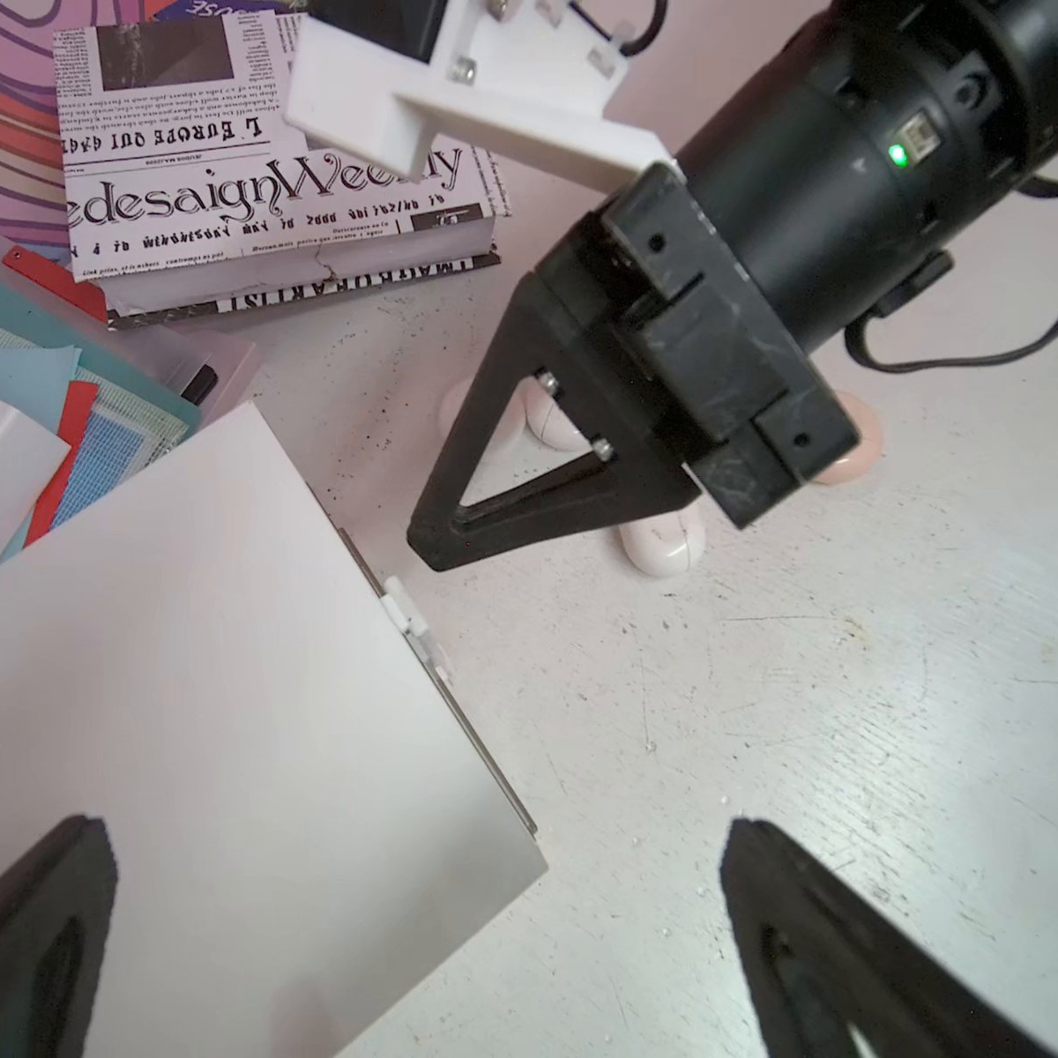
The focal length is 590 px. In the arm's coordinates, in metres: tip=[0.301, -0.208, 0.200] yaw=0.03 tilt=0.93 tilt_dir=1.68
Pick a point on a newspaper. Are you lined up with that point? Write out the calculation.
Newspaper: pixel (197, 182)
Going straight down, the gripper lands at: (467, 846)
Error right in the image ~ -0.154 m
Error up in the image ~ 0.324 m
Image right, in the arm's axes = (cos(yaw), sin(yaw)) = (cos(0.03), sin(0.03)) = (1.000, 0.030)
Image up, in the arm's axes = (-sin(yaw), cos(yaw)) = (-0.030, 1.000)
Move = error right * image right + error up * image up = -0.154 * (1.000, 0.030) + 0.324 * (-0.030, 1.000) = (-0.164, 0.319) m
Target = tip + move = (0.301, -0.208) + (-0.164, 0.319) = (0.137, 0.111) m
Length of the move = sqrt((-0.164)**2 + 0.319**2) = 0.359 m
Lined up (within 0.02 m)? 0.359 >= 0.02, so no
